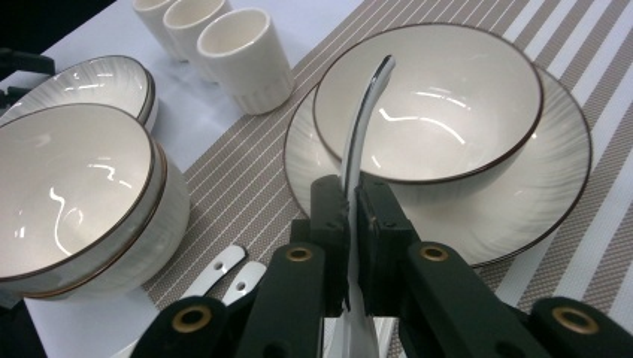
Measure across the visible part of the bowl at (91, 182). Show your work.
Real size ≈ 11.7 cm
Edge pixels: (94, 105), (94, 293)
Apparent size = 293 − 105 = 188 px
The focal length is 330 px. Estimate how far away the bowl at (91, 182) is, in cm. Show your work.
Distance = focal length × real size / apparent size = 330 × 11.7 / 188 = 20.5 cm
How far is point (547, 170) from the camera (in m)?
0.19
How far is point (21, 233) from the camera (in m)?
0.19
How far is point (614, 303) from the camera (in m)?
0.17
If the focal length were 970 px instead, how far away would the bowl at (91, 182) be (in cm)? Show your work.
Distance = focal length × real size / apparent size = 970 × 11.7 / 188 = 60.4 cm
